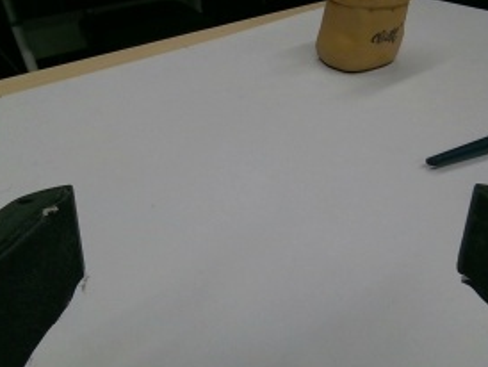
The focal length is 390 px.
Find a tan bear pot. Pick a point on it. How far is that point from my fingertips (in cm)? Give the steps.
Where the fingertips would meet: pixel (278, 204), depth: about 11.2 cm
Tan bear pot: pixel (360, 34), depth: about 35.3 cm
Ahead = object depth - fingertip depth = 35.3 - 11.2 = 24.1 cm
Right of the fingertips: about 9.7 cm
Down from the fingertips: about -15.2 cm
Straight-line distance = sqrt(ahead^2 + right^2 + down^2) = sqrt(24.1^2 + 9.7^2 + (-15.2)^2) = 30.1 cm
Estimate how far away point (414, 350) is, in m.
0.162
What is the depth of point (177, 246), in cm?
21.0
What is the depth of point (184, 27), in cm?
120.8
